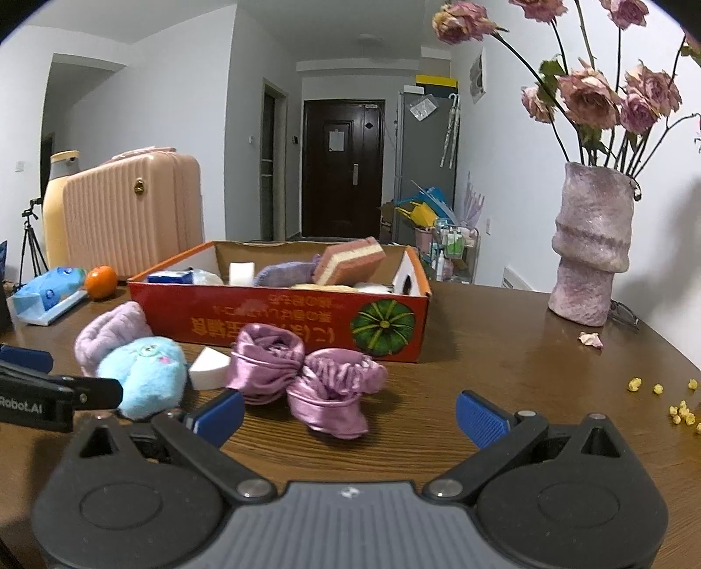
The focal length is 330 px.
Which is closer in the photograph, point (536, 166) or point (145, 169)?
point (145, 169)

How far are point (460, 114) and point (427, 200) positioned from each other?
3.045 ft

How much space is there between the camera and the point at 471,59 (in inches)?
68.95

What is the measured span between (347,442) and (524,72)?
1.538 meters

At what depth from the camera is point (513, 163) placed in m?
1.242

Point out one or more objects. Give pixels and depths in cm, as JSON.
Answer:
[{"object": "red cardboard box", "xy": [292, 306], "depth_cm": 29.6}, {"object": "striped sponge", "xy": [350, 265], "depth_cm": 34.7}]

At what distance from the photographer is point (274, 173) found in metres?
3.728

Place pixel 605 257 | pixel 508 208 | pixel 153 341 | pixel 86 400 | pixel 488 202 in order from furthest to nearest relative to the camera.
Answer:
pixel 488 202
pixel 508 208
pixel 605 257
pixel 153 341
pixel 86 400

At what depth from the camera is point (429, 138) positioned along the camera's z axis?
100.17 inches

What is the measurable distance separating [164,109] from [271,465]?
3317 millimetres

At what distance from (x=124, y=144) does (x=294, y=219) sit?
8.679 feet

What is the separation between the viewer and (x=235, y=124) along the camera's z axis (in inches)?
96.20

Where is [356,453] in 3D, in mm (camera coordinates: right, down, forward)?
(3, 92, 207)

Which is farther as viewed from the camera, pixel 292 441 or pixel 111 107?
pixel 111 107

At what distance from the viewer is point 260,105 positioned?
283.6 cm

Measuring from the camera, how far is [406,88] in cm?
236.7

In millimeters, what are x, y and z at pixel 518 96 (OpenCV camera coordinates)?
(750, -989, 1075)

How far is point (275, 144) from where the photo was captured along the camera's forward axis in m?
3.632
